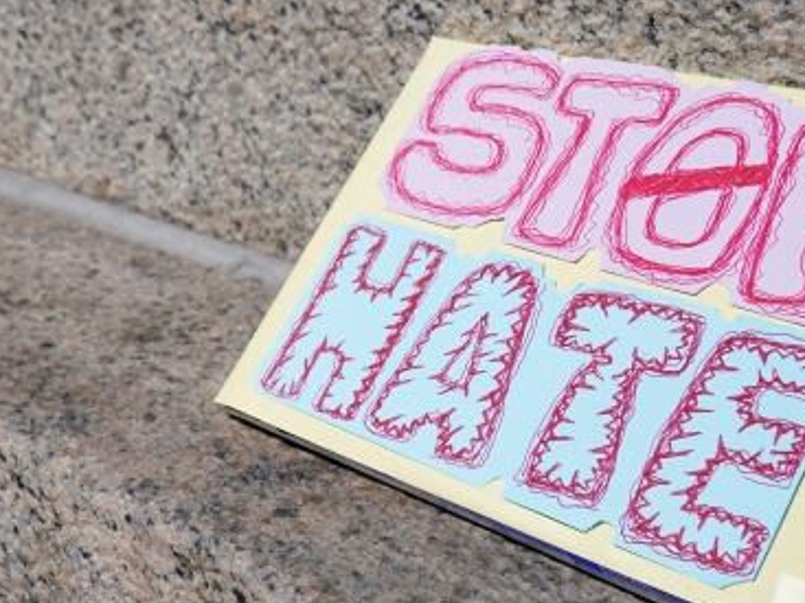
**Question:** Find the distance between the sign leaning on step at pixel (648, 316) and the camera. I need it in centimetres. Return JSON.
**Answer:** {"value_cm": 120.2}

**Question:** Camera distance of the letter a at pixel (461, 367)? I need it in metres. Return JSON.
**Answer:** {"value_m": 1.259}

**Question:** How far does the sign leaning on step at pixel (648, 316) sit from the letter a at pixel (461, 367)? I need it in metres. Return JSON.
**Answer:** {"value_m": 0.130}

